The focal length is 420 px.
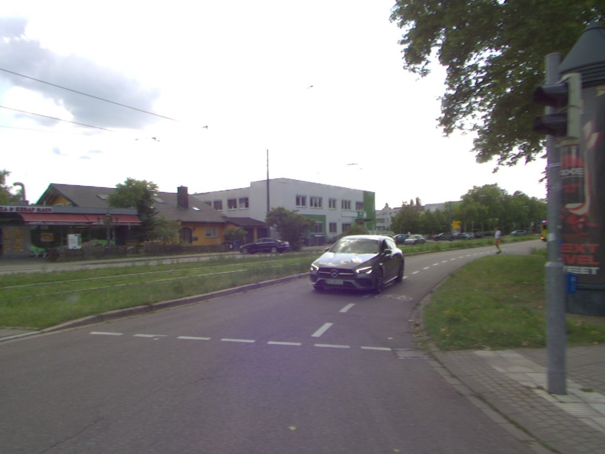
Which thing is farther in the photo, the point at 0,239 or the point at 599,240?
the point at 0,239

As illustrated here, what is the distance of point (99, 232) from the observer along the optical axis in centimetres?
4068

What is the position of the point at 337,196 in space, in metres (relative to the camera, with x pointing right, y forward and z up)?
(5.71, 70.31, 4.92)

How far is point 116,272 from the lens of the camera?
1682 centimetres

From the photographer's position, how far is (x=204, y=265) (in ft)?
67.2

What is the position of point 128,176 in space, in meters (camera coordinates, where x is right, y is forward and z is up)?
(-16.77, 39.33, 4.68)

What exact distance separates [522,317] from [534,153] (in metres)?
17.3

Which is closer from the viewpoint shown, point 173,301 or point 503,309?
point 503,309

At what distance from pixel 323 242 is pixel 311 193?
8943mm

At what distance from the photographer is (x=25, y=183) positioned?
1306 inches

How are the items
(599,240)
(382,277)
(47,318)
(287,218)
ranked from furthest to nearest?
1. (287,218)
2. (382,277)
3. (599,240)
4. (47,318)

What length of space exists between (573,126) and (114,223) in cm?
3666

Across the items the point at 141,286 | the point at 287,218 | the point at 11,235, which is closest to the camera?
the point at 141,286

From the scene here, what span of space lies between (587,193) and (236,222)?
150 feet

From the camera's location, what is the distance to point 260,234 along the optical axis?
5471 cm

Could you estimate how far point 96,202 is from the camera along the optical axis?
42.5m

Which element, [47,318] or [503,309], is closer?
[47,318]

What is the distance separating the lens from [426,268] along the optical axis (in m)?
17.9

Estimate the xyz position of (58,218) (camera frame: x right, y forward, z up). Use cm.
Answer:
(-1940, 3203, 66)

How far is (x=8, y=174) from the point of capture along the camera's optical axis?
2514 inches

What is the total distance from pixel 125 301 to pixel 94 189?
143 feet

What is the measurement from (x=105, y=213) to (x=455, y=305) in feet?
114

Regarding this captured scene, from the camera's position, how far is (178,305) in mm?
8680
